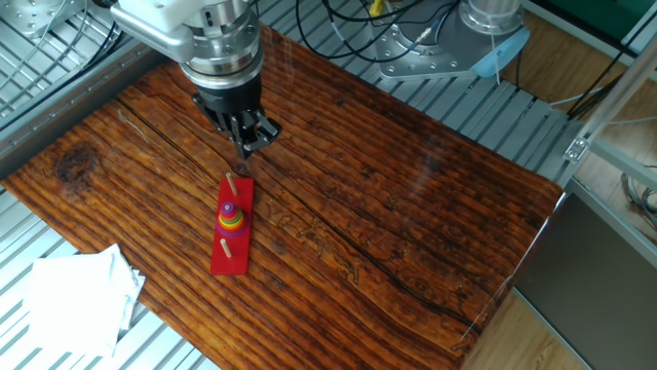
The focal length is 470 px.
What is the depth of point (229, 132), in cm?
60.8
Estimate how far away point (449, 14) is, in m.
0.893
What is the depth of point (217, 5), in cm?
42.2
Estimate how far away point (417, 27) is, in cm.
95.9
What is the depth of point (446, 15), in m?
0.896
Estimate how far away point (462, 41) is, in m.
0.880
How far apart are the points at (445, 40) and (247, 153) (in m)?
0.495
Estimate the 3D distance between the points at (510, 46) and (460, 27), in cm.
9.6
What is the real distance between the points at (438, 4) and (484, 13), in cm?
12.1
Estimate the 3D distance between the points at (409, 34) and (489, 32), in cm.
20.3
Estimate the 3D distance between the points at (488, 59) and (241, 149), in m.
0.501
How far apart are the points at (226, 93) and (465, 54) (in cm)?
55.6
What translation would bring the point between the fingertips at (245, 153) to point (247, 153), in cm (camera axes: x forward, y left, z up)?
-2.0, -0.6, -0.1
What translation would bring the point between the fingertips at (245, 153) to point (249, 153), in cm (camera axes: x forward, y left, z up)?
-2.0, -0.9, -0.1
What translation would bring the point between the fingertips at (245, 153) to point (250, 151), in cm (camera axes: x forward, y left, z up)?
-2.0, -1.0, 0.1
